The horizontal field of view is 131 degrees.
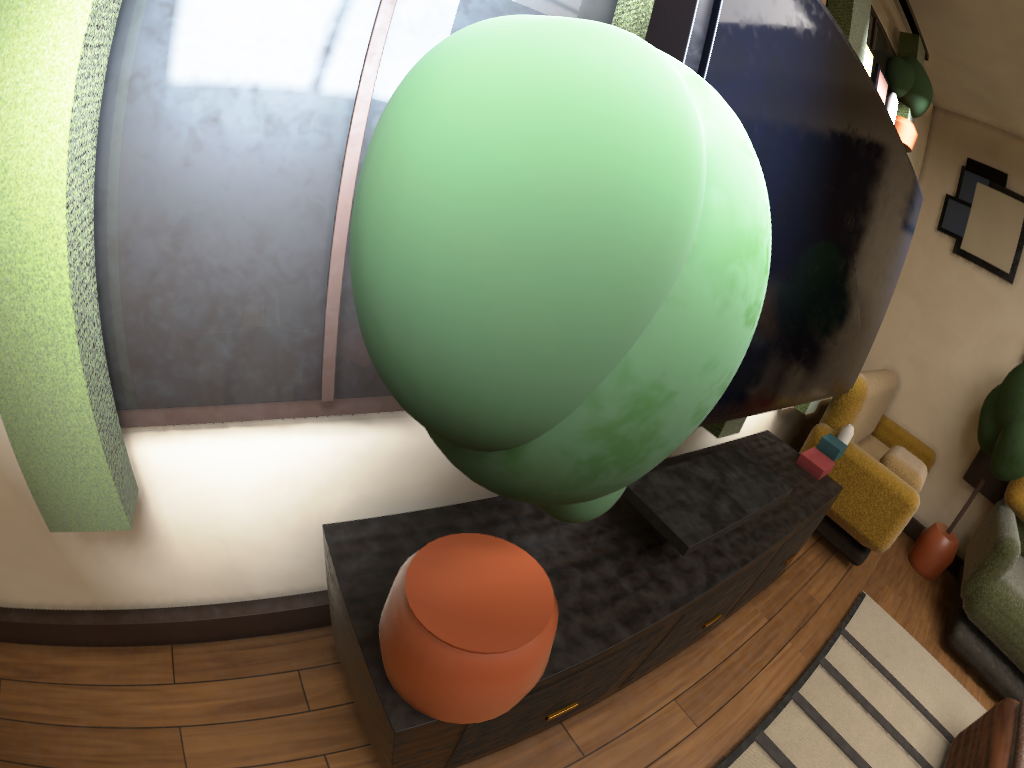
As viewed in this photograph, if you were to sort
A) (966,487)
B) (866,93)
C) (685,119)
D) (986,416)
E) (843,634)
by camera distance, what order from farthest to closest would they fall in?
(966,487) > (986,416) > (843,634) > (866,93) > (685,119)

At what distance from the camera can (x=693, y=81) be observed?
0.727 feet

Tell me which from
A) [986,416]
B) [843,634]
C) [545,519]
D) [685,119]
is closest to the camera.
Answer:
[685,119]

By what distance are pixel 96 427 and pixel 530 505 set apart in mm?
925

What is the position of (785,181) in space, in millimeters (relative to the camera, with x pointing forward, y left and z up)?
(513, -394, 292)

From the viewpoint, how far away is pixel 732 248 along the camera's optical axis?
245mm

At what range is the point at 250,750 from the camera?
693 mm

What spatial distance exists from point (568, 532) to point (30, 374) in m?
1.10

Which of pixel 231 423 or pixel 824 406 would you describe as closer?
pixel 231 423

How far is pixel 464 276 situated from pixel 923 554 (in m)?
3.19

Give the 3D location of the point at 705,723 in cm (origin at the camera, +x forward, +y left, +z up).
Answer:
(101.7, -60.4, -105.9)

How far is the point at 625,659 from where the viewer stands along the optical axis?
0.84 meters

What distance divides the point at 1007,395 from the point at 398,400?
300.2cm

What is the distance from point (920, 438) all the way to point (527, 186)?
344.9cm

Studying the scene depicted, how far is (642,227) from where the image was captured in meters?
0.19

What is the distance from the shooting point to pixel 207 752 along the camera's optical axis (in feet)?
2.09

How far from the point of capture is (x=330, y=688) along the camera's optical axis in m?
0.93

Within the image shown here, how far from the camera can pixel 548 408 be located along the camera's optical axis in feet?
0.82

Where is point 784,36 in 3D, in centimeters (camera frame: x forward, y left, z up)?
(37.9, -35.6, 45.4)

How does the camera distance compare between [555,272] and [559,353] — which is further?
[559,353]

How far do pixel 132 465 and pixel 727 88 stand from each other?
115.7cm

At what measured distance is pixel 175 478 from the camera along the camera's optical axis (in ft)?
2.38

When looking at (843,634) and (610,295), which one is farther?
(843,634)
